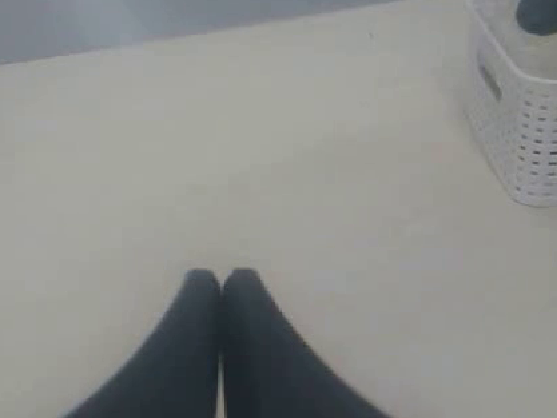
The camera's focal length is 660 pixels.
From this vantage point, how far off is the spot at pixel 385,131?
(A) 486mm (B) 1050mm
A
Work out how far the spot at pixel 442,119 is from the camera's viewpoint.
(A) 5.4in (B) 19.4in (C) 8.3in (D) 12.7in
B
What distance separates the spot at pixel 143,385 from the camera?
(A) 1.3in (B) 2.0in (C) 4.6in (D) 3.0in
D
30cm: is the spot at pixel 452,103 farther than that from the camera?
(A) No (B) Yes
B
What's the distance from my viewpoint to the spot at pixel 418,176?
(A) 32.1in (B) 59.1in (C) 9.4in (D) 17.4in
D
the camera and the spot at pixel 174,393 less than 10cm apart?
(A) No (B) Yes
B
